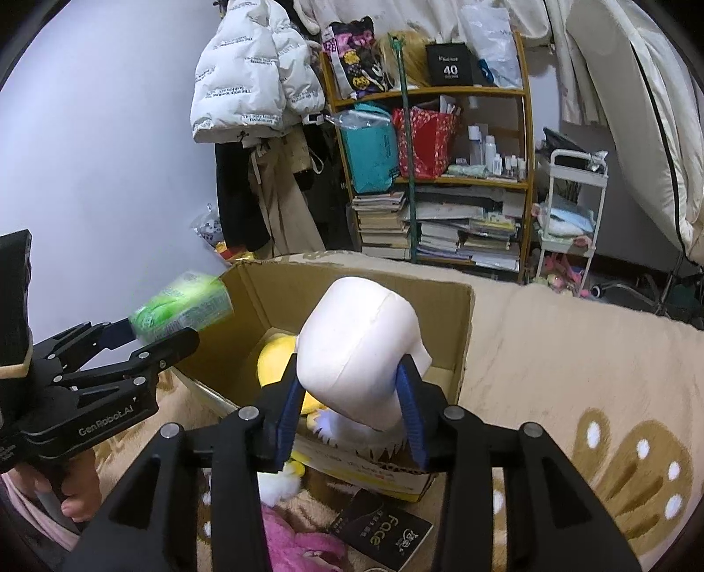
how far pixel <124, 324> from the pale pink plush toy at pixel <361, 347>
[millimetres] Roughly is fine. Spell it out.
one hundred ninety millimetres
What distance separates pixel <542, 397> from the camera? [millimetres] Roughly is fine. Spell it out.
two hundred seven millimetres
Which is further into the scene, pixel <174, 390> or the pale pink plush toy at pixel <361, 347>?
pixel <174, 390>
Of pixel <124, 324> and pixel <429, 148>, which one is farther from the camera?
pixel <429, 148>
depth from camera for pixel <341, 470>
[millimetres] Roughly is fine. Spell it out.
one hundred forty-six millimetres
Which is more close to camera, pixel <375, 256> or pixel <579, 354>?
pixel <579, 354>
